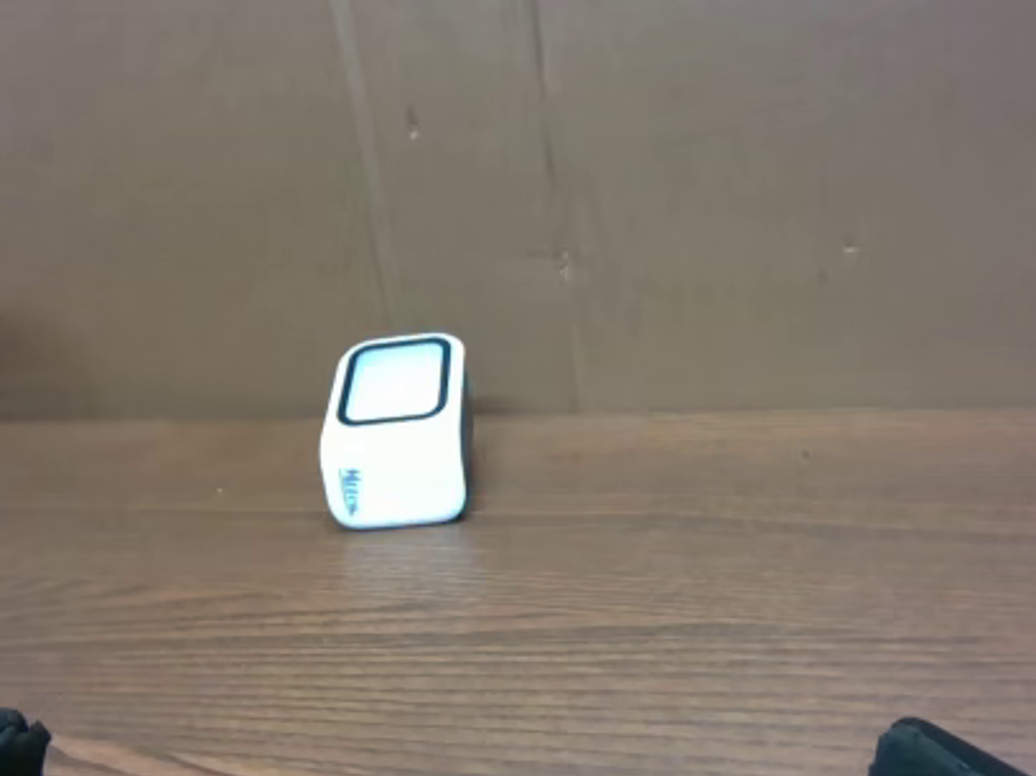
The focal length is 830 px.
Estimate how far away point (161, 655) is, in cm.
43.9
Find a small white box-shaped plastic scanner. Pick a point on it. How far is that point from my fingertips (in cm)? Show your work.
Where the fingertips would meet: at (477, 757), depth ≈ 9.5 cm
Small white box-shaped plastic scanner: at (398, 405), depth ≈ 52.9 cm
Forward = object depth − fingertip depth = 52.9 − 9.5 = 43.4 cm
Right of the fingertips ≈ -5.1 cm
Down from the fingertips ≈ -6.6 cm
Distance = √(forward² + right² + down²) = √(43.4² + (-5.1)² + (-6.6)²) = 44.2 cm
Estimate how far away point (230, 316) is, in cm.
72.4
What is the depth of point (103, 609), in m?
0.49
